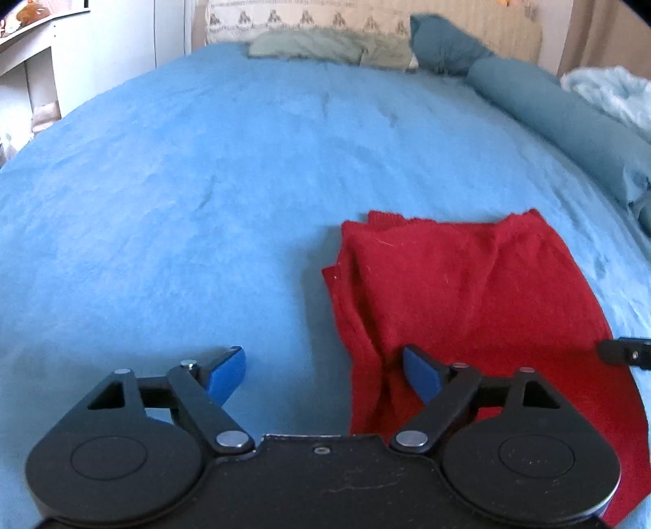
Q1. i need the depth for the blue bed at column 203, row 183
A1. Approx. 23.7 cm.

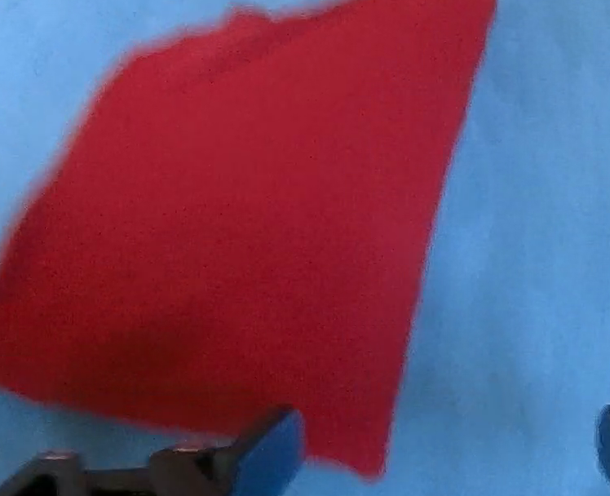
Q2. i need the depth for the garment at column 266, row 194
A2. Approx. 30.5 cm.

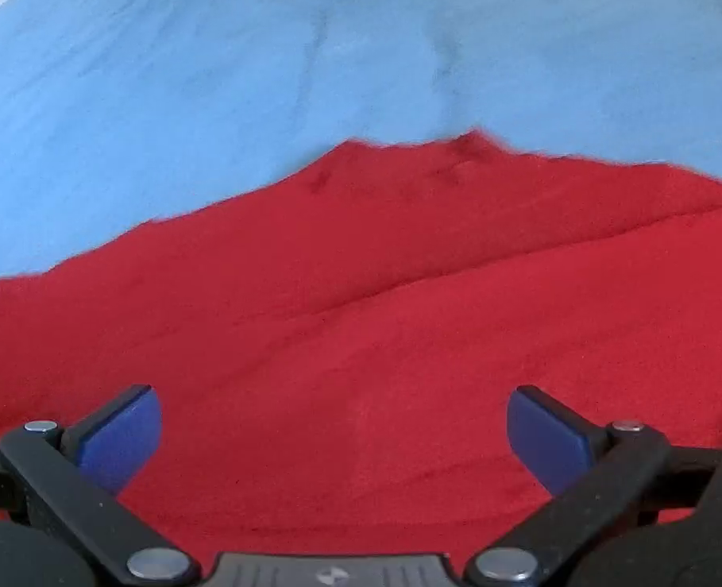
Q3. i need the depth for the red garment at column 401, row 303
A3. Approx. 28.4 cm.

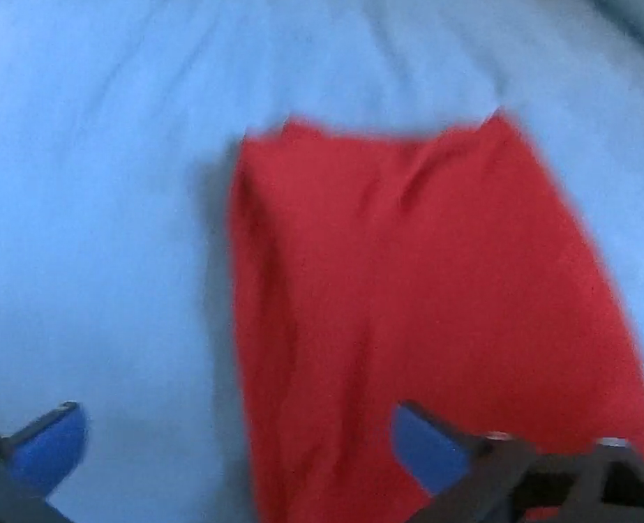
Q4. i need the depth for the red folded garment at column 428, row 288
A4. Approx. 27.0 cm.

